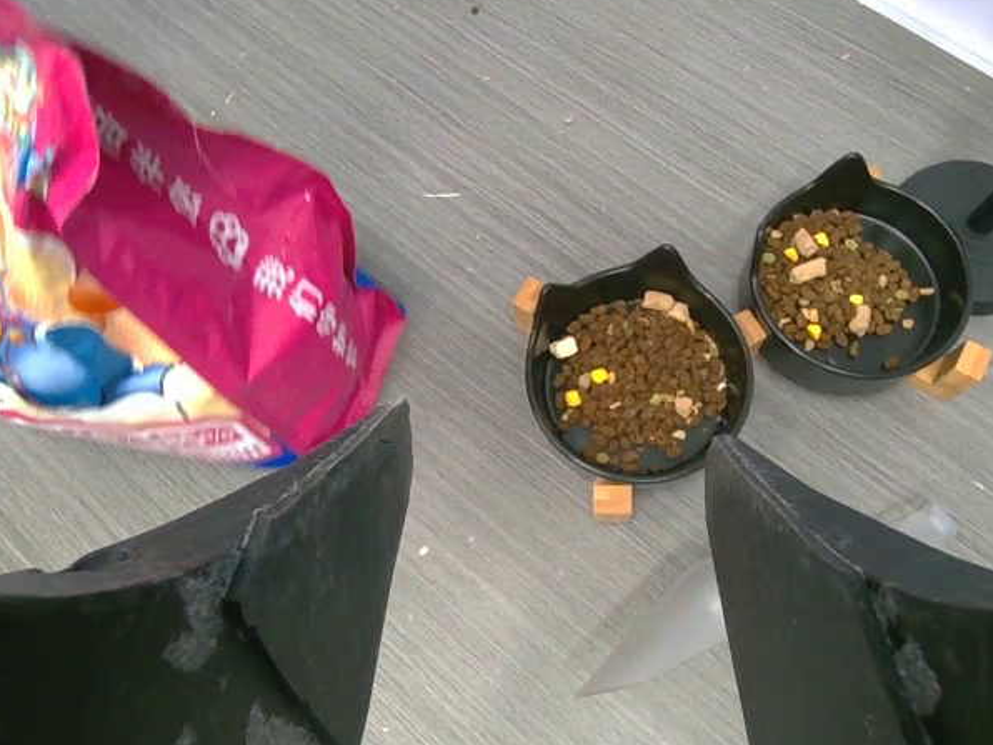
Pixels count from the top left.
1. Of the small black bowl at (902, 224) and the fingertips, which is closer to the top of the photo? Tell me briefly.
The small black bowl at (902, 224) is closer to the top edge than the fingertips.
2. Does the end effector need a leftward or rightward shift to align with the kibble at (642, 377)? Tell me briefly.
The kibble at (642, 377) is positioned to the gripper's right.
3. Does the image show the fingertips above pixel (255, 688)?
Yes.
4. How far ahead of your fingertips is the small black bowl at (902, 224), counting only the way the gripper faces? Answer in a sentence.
Projected onto the approach axis, the distance from the fingertips to the small black bowl at (902, 224) comes to 10.6 inches.
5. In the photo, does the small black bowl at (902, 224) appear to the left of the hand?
No.
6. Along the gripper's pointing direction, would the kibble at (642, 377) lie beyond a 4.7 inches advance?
Yes.
